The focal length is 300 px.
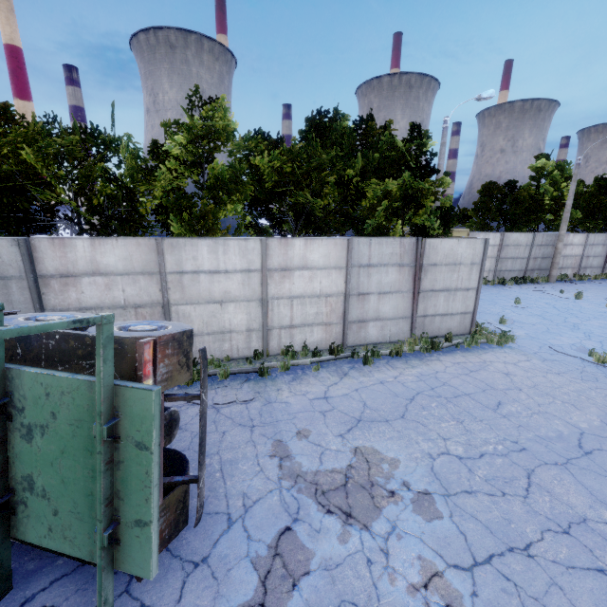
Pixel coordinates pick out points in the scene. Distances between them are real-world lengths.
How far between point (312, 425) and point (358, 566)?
2.80m

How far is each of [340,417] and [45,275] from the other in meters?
7.94

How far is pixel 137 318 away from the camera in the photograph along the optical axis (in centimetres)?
835

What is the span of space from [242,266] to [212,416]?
413 centimetres

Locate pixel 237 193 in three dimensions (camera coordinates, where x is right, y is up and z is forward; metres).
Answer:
(-2.09, 3.51, 9.63)

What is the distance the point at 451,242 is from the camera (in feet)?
35.2

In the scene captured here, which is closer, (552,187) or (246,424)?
(246,424)

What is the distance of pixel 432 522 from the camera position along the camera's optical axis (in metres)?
4.44

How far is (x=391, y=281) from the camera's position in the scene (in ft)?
34.8

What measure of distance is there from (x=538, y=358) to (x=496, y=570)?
833 centimetres

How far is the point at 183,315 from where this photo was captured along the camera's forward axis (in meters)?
8.66

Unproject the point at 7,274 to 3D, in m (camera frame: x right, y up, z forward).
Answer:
(-6.99, 0.68, 7.16)

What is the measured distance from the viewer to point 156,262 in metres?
8.13

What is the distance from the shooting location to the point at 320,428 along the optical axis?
6.42 metres

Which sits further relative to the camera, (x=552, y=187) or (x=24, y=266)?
(x=552, y=187)

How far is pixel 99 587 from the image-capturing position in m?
3.07

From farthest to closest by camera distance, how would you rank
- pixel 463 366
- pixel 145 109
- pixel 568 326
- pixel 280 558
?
pixel 145 109 > pixel 568 326 > pixel 463 366 > pixel 280 558

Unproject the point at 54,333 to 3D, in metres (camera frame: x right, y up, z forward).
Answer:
(-2.84, -0.34, 3.46)

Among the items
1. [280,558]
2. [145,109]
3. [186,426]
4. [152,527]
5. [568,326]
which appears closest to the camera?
[152,527]

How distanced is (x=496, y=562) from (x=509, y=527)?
2.22ft

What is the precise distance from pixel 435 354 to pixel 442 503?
6.07 meters

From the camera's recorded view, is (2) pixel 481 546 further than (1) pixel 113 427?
Yes

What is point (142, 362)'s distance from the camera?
10.5 feet
